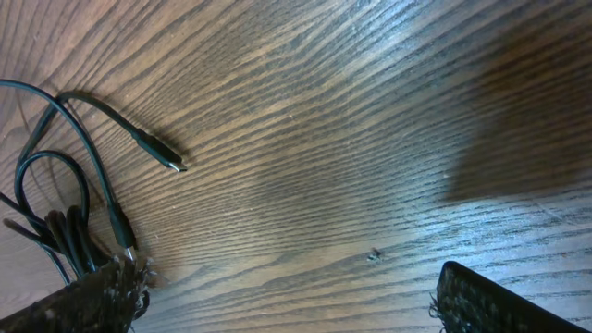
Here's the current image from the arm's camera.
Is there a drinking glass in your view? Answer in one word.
No
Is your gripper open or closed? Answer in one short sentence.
My gripper is open.
whats closer to the camera the spot at <30, 183> or the spot at <486, 245>
spot at <486, 245>
depth check: the spot at <204, 243> vs the spot at <338, 217>, which is farther
spot at <204, 243>
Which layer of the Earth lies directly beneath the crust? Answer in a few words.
The mantle
What's the depth to the plug at <163, 151>, in inches? Leave out the unit.
6.5
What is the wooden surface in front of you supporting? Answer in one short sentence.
Black cabling is lying on the wooden surface.
the spot at <329, 266> further from lens than the spot at <474, 207>
Return a boolean.
true
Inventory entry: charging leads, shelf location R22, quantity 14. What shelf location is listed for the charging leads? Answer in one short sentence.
The charging leads are listed at shelf location R22.
